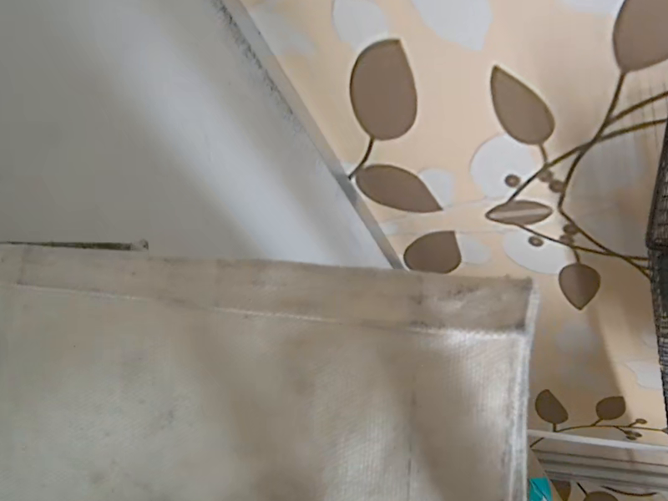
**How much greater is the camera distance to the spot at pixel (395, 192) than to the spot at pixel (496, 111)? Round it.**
Approximately 14 centimetres.

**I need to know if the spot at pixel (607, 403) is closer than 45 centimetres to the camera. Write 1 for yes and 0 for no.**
0

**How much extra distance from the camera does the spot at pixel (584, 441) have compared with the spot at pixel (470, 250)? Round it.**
Approximately 24 centimetres.

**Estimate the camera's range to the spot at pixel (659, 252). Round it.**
Approximately 34 centimetres.

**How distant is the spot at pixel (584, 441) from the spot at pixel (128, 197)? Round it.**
Approximately 83 centimetres.

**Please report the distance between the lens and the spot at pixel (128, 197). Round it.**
Approximately 43 centimetres.

